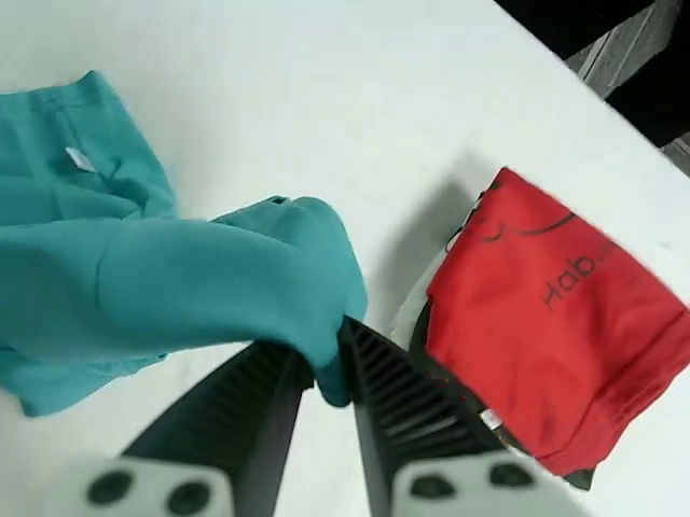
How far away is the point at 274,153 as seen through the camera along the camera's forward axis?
0.33 metres

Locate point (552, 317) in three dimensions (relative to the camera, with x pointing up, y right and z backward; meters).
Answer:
(-0.038, 0.128, -0.317)

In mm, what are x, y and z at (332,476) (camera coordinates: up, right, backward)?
(-141, -15, -316)

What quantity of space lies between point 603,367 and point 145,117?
0.34 meters

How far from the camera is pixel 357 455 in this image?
32.2 centimetres

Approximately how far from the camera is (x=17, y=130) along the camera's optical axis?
0.28 metres

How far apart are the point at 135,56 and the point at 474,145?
0.24m

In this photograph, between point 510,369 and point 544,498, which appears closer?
point 544,498

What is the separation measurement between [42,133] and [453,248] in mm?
255

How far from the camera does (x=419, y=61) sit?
14.45 inches

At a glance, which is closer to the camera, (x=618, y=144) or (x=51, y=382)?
(x=51, y=382)

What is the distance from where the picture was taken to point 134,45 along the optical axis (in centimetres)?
31.3

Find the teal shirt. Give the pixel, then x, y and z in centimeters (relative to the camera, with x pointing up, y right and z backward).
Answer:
(163, 279), at (-0.5, -4.7, -11.9)

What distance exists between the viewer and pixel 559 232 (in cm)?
32.0

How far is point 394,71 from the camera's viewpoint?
1.182ft

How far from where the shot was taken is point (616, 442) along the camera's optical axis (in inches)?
12.49

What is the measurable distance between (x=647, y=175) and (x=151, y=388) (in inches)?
16.43

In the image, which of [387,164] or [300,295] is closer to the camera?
[300,295]
